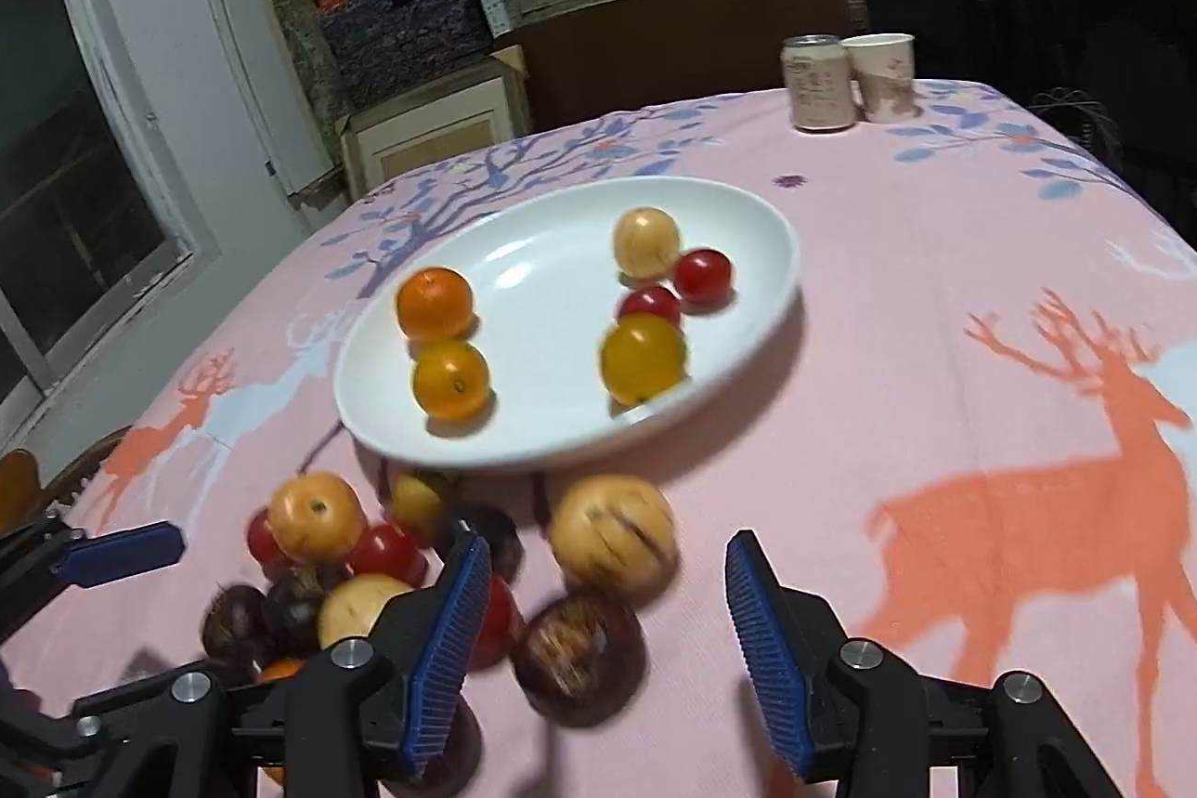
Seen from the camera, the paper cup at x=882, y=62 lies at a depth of 418mm.
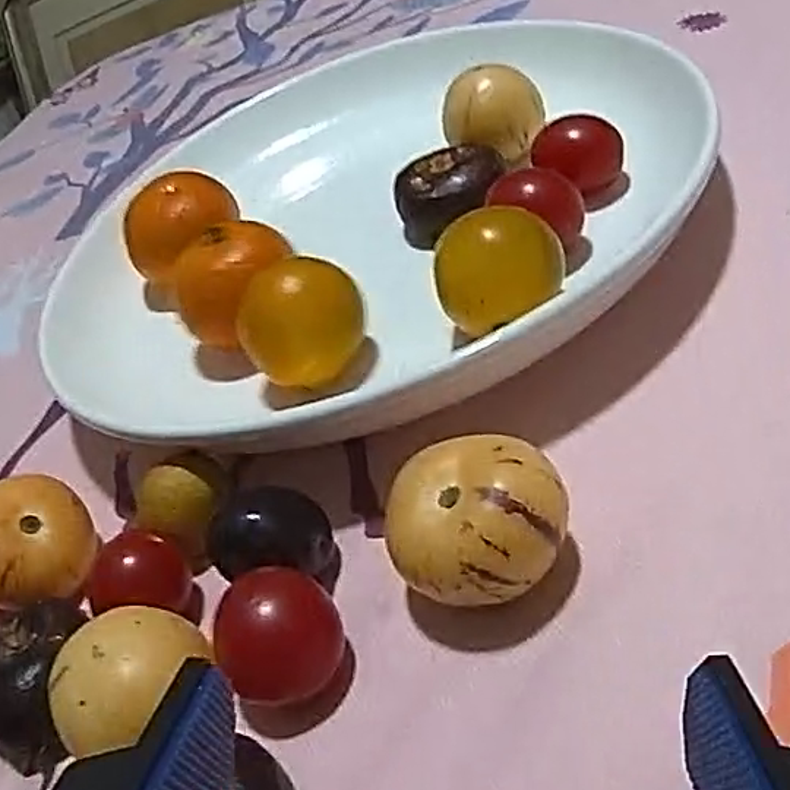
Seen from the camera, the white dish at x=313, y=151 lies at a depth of 396mm.
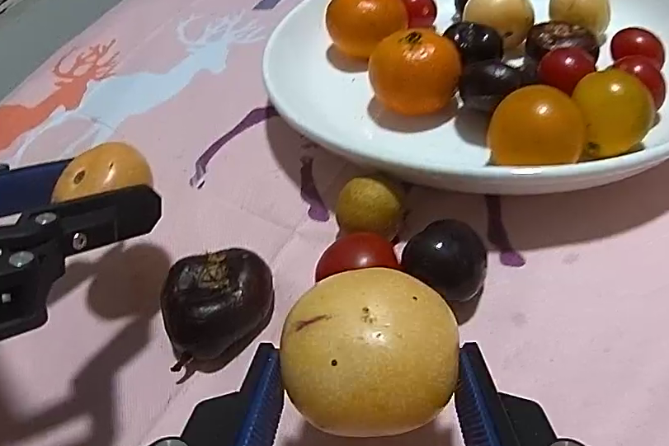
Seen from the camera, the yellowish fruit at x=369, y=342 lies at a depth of 103mm.
